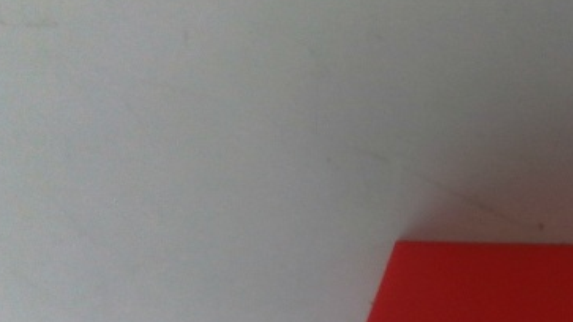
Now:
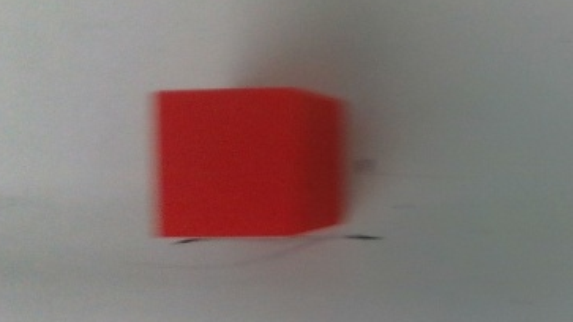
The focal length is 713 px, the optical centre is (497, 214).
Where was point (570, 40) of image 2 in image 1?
out of view
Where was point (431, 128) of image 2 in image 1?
out of view
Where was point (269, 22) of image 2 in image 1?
[528, 10]
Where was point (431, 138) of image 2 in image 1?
out of view
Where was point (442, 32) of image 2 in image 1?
out of view
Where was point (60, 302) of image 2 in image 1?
out of view
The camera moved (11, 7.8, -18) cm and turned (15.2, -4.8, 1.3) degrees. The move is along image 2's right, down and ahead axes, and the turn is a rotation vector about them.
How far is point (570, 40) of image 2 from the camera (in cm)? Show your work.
Same point in image 1: out of view, so can't triangulate
Estimated depth: about 28.7 cm
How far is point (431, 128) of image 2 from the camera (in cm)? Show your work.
Same point in image 1: out of view, so can't triangulate
Estimated depth: about 29.4 cm
